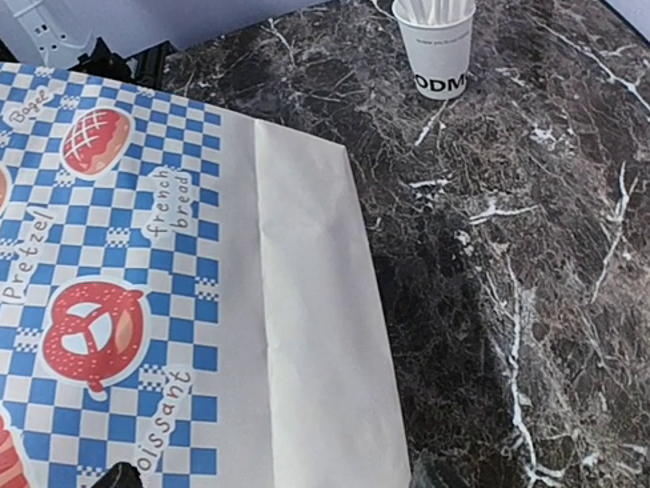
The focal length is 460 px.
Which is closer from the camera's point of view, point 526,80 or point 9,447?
point 9,447

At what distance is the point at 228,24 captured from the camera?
73.6 cm

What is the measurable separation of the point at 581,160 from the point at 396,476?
378 millimetres

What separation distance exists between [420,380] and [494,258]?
12.8cm

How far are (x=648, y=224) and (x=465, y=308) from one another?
20.8 centimetres

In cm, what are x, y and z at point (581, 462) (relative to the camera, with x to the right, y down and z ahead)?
(20.0, 16.2, 28.5)

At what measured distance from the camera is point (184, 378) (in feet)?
0.587

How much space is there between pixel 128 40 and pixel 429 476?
33.16 inches

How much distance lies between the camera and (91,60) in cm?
47.7

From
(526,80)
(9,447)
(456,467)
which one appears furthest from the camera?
(526,80)

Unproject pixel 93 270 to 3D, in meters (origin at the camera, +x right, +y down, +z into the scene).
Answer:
(-0.104, 0.011, 0.188)

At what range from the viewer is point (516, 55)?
0.521 meters

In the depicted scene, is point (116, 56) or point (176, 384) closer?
point (176, 384)

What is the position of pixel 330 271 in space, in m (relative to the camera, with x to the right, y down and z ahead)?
(0.003, 0.015, 0.247)

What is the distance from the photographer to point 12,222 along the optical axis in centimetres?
18.3

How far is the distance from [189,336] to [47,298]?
0.218 feet

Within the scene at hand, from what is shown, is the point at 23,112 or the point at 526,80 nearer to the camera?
the point at 23,112

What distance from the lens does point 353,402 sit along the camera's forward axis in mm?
207

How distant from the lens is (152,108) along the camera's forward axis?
25.1 cm

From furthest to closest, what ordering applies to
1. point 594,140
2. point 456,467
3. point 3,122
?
point 594,140
point 456,467
point 3,122

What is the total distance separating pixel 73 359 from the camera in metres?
0.160

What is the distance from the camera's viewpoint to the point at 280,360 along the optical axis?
0.204m

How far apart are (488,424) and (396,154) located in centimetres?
28.5
